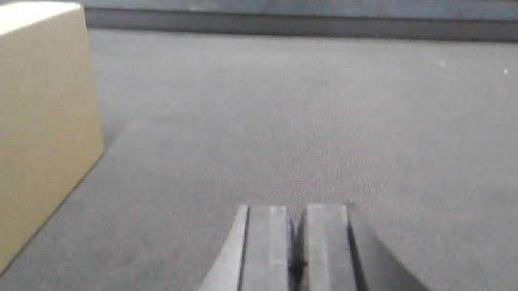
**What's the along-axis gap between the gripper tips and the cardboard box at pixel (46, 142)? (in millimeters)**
250 mm or so.

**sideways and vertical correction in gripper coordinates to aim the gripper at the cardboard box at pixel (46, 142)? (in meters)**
Move 0.20 m to the left and 0.09 m down.

